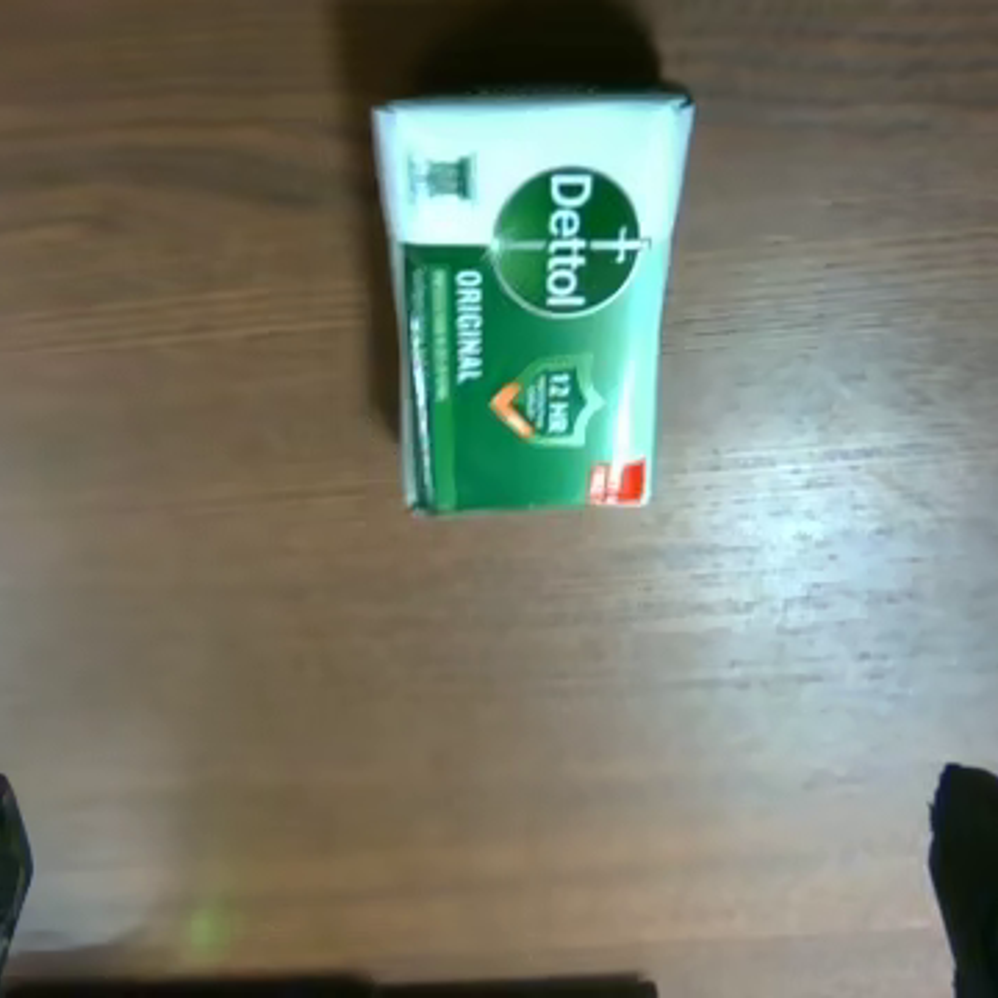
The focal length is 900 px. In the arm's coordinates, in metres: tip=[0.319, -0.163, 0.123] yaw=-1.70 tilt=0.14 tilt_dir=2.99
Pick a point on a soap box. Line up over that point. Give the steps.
Soap box: at (536, 311)
Spot straight below the gripper: (459, 398)
Error right in the picture: about 0.014 m
Error up in the picture: about 0.019 m
Picture right, in the arm's axes = (cos(yaw), sin(yaw)) = (cos(-1.70), sin(-1.70)) = (-0.129, -0.992)
Picture up, in the arm's axes = (-sin(yaw), cos(yaw)) = (0.992, -0.129)
Move = error right * picture right + error up * picture up = 0.014 * (-0.129, -0.992) + 0.019 * (0.992, -0.129) = (0.017, -0.016) m
Goal = tip + move = (0.319, -0.163) + (0.017, -0.016) = (0.336, -0.179) m
Distance to move = sqrt(0.017^2 + (-0.016)^2) = 0.023 m
Lined up before the move (within 0.02 m)? 0.023 >= 0.02, so no
